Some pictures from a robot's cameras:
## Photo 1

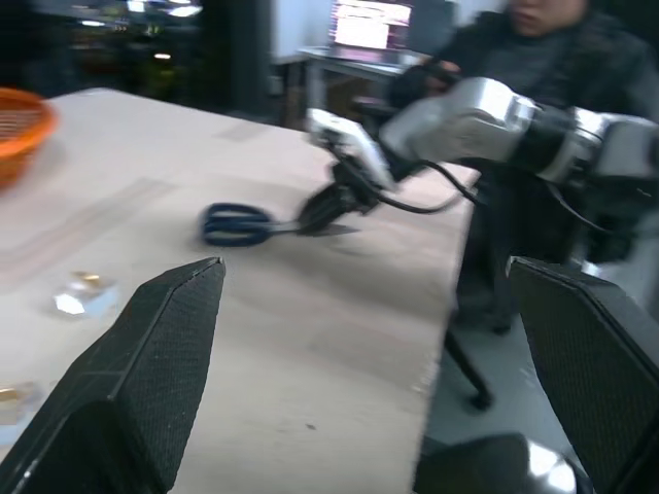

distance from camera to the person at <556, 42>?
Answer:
Roughly 36.2 inches
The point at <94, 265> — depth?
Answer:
Roughly 14.3 inches
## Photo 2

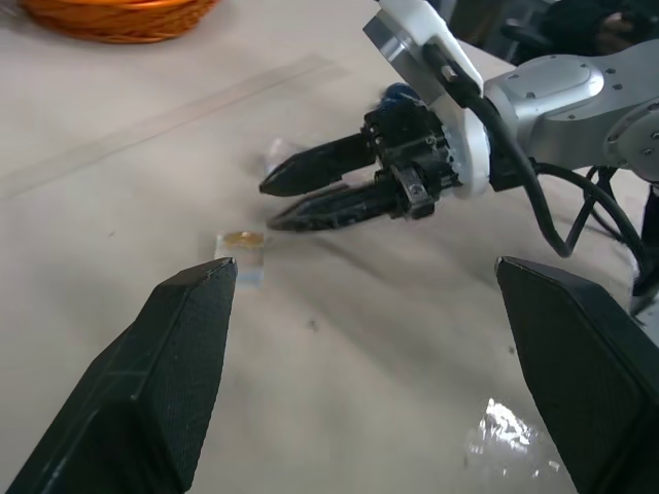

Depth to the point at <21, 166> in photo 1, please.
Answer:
Roughly 18.6 inches
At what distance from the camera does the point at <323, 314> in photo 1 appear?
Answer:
Roughly 13.5 inches
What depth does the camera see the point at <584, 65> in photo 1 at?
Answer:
Roughly 34.7 inches
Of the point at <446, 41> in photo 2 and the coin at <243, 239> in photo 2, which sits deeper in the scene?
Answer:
The coin at <243, 239> in photo 2
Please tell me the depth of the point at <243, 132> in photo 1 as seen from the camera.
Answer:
Roughly 27.1 inches
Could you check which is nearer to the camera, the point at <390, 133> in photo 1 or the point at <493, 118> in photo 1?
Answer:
The point at <493, 118> in photo 1
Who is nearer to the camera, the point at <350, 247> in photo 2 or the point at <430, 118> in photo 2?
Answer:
The point at <430, 118> in photo 2
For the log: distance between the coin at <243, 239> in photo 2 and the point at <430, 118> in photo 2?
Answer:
Roughly 5.1 inches
